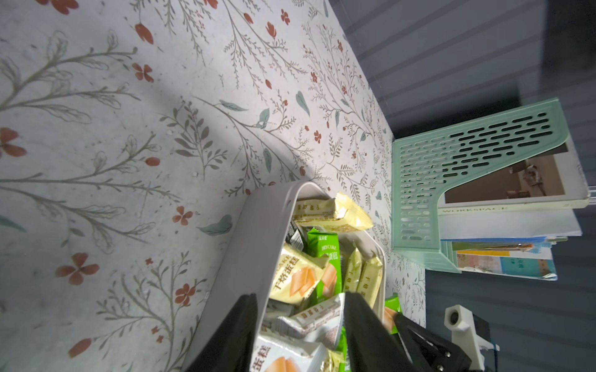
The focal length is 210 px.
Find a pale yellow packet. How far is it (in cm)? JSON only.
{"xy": [301, 269], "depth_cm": 17.6}
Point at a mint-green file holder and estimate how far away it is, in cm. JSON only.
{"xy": [441, 158], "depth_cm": 44.8}
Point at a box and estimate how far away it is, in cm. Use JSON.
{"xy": [247, 269], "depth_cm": 14.2}
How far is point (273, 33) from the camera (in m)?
0.241
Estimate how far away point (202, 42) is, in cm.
17.3
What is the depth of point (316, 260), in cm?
19.3
